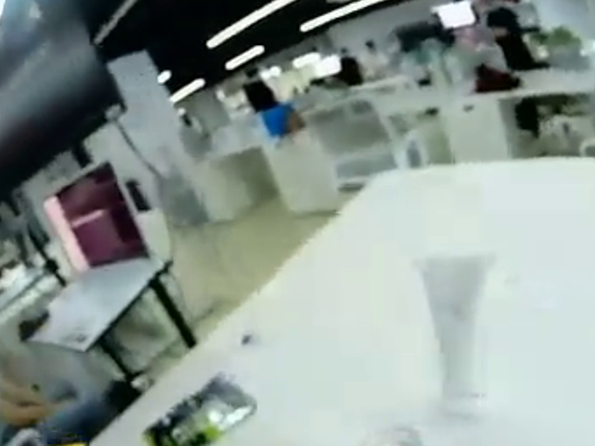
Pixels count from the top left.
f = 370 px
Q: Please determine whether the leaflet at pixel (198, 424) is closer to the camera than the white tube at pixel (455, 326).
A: No
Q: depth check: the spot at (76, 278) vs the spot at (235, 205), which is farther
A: spot at (235, 205)
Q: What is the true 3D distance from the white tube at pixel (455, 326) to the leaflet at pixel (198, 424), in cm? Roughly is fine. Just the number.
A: 35
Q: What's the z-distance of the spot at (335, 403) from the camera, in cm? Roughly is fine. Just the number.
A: 41
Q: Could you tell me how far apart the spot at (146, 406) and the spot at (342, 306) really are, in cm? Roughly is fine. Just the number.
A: 36
